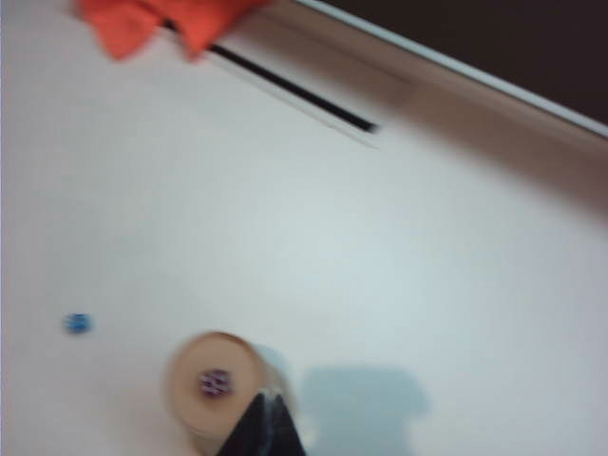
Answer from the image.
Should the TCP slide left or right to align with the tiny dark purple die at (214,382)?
Left
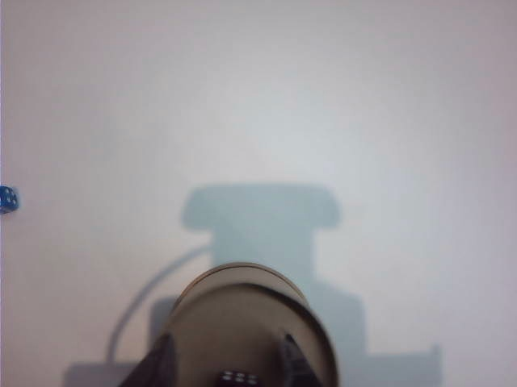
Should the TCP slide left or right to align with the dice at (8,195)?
Left
